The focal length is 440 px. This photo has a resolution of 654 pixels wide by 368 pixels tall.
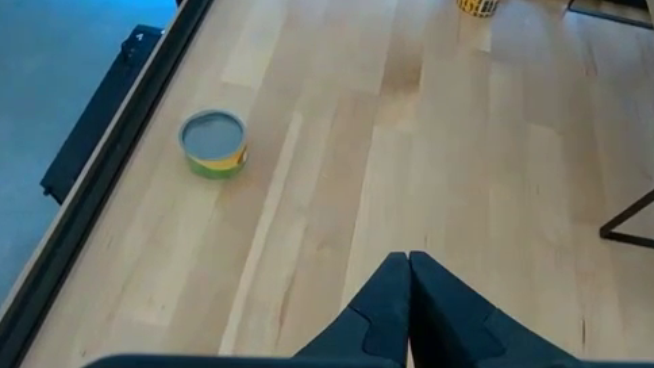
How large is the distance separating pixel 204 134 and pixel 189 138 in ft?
0.049

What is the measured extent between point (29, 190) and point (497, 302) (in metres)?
1.429

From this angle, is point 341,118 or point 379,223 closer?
point 379,223

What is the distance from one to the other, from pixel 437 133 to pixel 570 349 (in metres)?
0.270

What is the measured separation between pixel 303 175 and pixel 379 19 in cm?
28.2

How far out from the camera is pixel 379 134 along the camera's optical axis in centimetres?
50.8

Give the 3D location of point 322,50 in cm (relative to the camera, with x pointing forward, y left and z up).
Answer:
(57.3, 0.5, 17.2)

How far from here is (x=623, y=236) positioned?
1.507 ft

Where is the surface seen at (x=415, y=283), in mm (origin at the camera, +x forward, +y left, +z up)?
(85, -18, -20)

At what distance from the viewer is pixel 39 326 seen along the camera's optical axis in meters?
0.374

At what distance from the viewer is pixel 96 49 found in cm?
169.9

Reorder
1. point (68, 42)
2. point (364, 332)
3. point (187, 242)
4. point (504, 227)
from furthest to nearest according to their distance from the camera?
point (68, 42)
point (504, 227)
point (187, 242)
point (364, 332)

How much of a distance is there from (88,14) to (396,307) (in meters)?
2.077

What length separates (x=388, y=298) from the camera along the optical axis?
7.6 cm

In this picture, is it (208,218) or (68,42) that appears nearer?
(208,218)

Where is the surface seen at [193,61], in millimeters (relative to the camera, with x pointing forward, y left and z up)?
(544, 159, 147)

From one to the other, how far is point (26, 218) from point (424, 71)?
127.3 centimetres

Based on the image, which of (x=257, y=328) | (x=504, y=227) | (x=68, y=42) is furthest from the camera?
(x=68, y=42)

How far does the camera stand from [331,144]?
0.496 metres

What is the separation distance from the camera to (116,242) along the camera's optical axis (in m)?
0.418

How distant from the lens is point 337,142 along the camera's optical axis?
0.498 meters

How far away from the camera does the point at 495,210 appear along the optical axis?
46.6cm

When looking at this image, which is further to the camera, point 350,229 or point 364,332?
point 350,229
